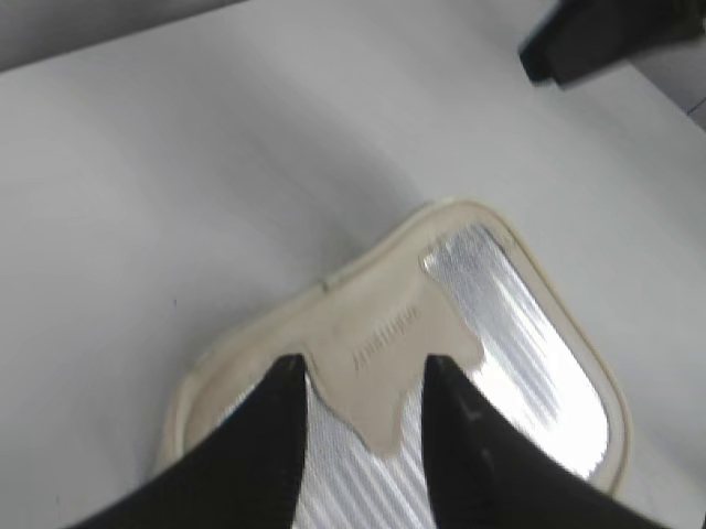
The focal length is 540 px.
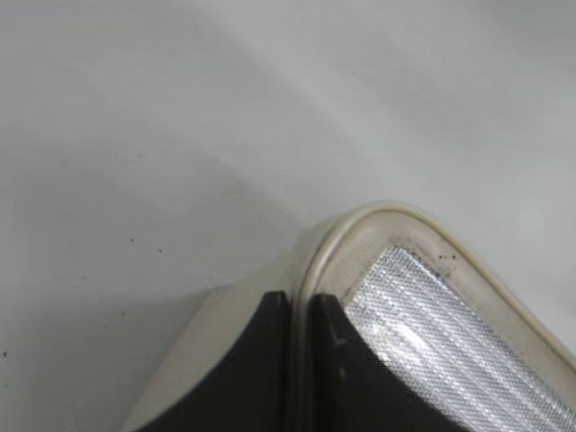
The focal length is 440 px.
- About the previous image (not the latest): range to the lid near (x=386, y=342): 213 millimeters
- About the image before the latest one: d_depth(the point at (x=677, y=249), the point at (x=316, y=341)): 355 millimeters
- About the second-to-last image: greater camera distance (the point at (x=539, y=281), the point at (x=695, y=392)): the point at (x=695, y=392)
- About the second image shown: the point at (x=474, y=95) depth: 356 millimeters
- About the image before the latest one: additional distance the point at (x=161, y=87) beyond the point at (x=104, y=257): 78 millimeters
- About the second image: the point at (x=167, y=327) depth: 222 millimeters
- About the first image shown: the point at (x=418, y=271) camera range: 232 millimeters
